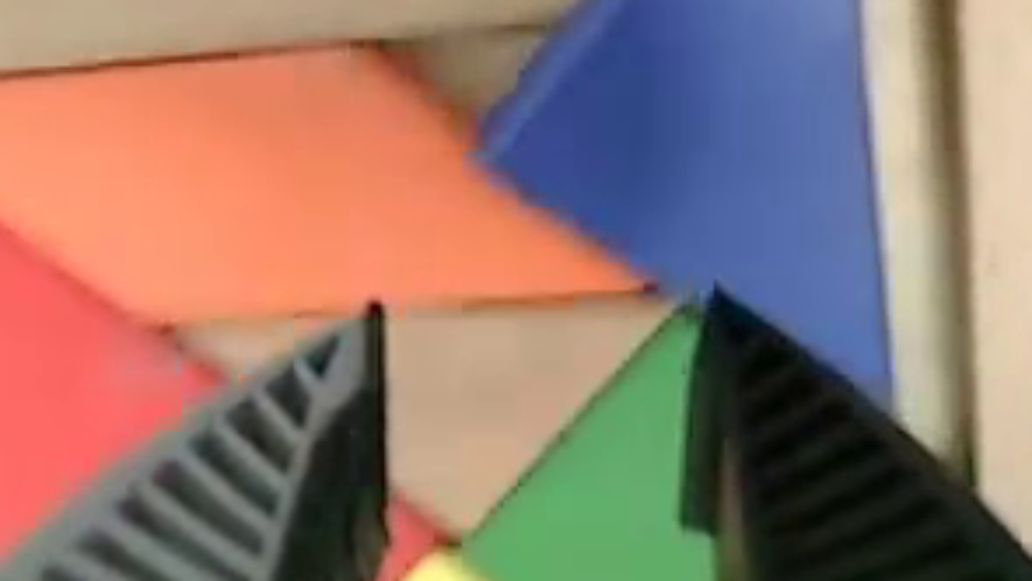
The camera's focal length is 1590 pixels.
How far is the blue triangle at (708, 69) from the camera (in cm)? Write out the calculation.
Actual size ≈ 2.9 cm
Edge pixels: (517, 85), (865, 56)
Size in the image = √((865 − 517)² + (85 − 56)²) = 349 px
Distance = focal length × actual size / size in the image = 1590 × 2.9 / 349 = 13.2 cm
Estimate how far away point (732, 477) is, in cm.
10.4
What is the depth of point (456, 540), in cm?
15.8
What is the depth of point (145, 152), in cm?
14.7
